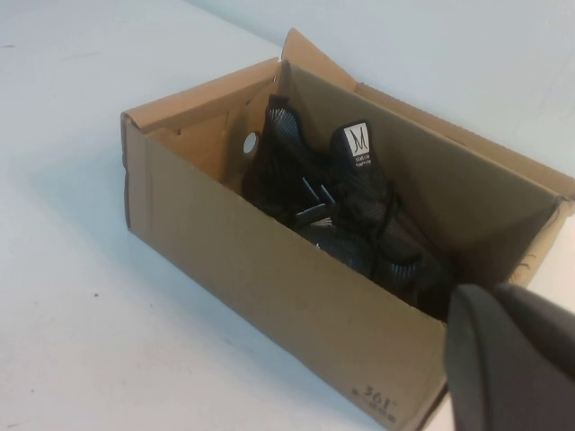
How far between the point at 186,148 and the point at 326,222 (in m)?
0.163

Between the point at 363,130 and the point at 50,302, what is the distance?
0.309m

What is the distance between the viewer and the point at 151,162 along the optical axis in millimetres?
455

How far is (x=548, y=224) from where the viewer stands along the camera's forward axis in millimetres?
413

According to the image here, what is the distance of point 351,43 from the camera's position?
85.3 cm

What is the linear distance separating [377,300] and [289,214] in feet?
0.725

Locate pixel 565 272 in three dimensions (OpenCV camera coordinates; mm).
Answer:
(300, 54, 572)

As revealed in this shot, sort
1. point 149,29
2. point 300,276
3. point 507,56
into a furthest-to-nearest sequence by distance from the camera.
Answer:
1. point 149,29
2. point 507,56
3. point 300,276

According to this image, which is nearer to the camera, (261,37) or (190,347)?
(190,347)

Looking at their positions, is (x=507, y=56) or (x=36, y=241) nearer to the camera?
(x=36, y=241)

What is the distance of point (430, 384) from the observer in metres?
0.344

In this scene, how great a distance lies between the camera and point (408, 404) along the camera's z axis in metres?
0.367

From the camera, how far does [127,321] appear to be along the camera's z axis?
1.443 feet

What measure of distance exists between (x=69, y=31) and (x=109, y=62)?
11.6cm

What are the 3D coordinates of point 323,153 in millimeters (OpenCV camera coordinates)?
(42, -65, 518)

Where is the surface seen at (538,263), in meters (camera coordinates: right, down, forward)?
(0.185, 0.030, 0.391)

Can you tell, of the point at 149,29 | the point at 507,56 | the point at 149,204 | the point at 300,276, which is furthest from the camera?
the point at 149,29

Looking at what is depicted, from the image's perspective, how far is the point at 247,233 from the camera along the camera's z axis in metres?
0.411

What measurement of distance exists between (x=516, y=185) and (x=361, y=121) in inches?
5.80

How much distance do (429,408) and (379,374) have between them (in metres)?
0.038

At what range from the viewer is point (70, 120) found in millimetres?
648

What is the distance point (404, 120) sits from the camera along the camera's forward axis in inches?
20.48

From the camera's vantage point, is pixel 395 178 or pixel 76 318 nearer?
pixel 76 318
